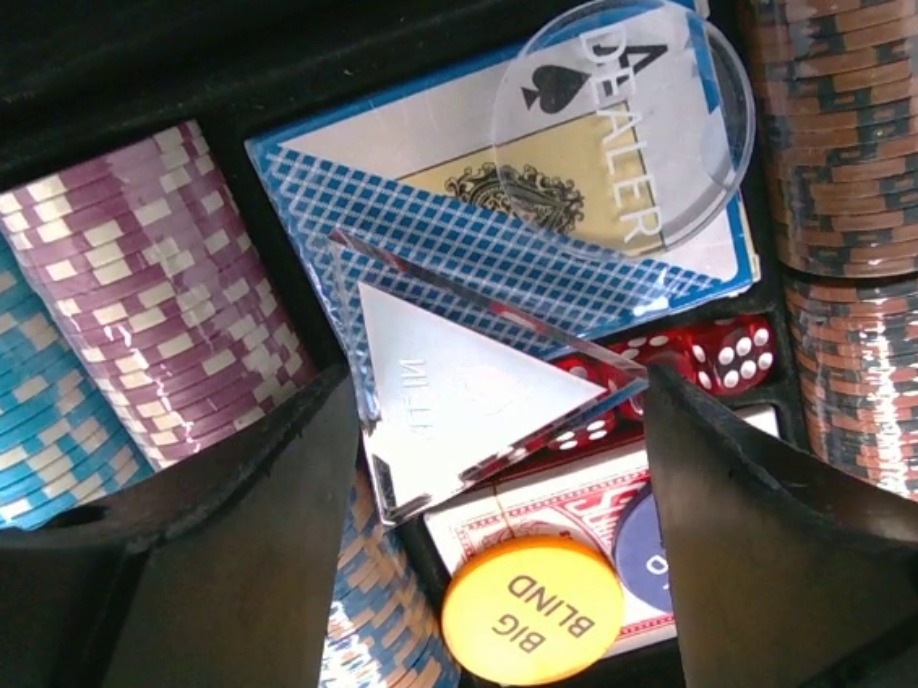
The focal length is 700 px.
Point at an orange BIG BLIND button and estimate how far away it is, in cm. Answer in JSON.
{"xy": [536, 594], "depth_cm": 18.0}
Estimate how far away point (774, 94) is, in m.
0.131
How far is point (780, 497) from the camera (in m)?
0.080
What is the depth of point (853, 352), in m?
0.146
